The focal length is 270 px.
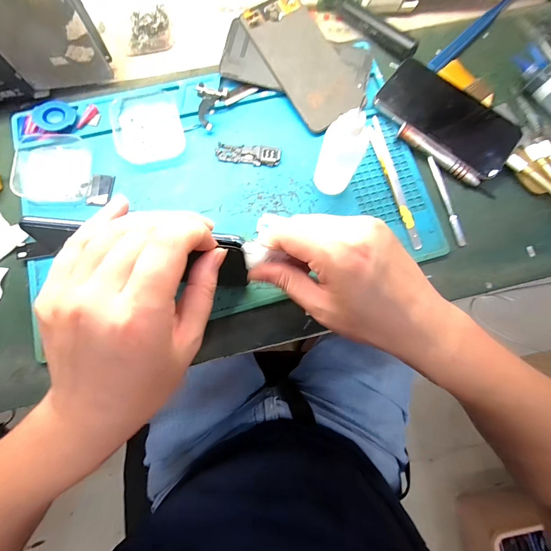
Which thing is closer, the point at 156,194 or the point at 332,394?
the point at 156,194

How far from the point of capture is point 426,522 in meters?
0.916

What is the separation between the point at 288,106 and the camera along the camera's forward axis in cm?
27.7

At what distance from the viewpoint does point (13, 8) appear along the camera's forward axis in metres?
0.212

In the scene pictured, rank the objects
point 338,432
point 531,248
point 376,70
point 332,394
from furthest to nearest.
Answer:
point 332,394 > point 338,432 > point 376,70 > point 531,248

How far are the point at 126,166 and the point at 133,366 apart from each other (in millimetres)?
215

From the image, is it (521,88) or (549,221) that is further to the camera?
(521,88)

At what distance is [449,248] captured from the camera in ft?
0.835

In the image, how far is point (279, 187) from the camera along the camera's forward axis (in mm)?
266

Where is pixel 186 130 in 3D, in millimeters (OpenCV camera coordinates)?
(-89, -144, 270)

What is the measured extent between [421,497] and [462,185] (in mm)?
1134

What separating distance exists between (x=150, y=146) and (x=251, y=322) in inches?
7.87

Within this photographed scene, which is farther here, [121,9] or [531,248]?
[121,9]

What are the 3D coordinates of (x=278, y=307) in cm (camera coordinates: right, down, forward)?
(0.3, 2.9, 24.1)

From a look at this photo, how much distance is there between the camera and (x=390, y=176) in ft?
0.864

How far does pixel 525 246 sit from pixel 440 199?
9.1 cm

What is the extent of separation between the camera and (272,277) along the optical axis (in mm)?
190

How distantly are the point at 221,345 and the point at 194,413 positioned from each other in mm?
237

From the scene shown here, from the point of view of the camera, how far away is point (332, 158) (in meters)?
0.232

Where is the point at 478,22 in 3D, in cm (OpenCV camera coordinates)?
(22.7, -28.3, 30.3)

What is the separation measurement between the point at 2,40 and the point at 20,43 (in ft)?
0.037

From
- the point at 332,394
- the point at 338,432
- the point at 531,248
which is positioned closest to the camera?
the point at 531,248

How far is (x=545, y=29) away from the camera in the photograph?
11.84 inches
